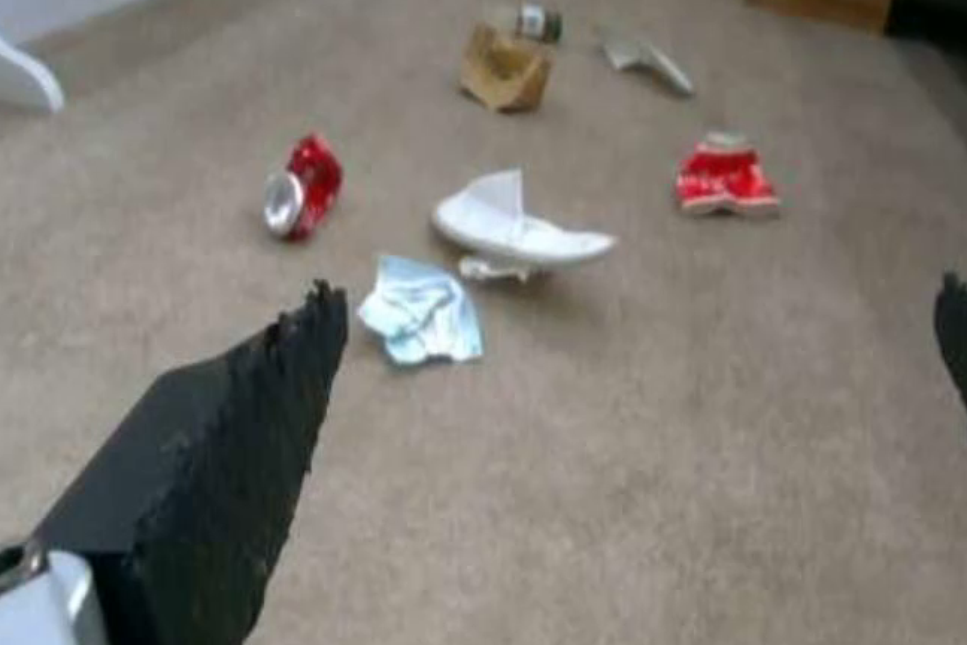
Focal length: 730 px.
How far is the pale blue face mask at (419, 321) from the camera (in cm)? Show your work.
True size: about 10.4 cm
Opposite edges: (415, 262), (423, 361)
Size in pixels = sqrt((423 - 415)^2 + (361 - 262)^2) = 99 px
Distance from the camera = focal length * true size / size in pixels = 730 * 10.4 / 99 = 76.7 cm
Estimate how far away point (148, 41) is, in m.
1.21
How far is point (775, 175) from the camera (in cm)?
119.1
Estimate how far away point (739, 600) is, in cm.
56.4
